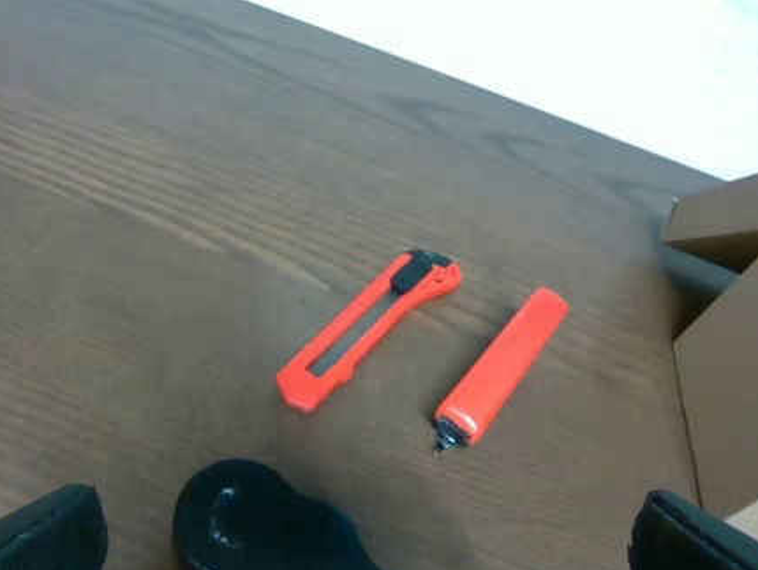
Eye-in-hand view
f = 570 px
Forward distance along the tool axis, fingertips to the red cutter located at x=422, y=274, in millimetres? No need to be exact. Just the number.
233
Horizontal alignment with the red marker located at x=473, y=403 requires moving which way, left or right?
right
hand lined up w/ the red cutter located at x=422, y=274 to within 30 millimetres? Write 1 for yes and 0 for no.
0
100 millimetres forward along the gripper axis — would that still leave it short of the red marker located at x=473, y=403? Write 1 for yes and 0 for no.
1
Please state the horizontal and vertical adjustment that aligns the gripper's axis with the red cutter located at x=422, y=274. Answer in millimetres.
right 32, then down 50
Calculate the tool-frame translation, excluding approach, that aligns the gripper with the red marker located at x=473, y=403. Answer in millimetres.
right 48, then down 75
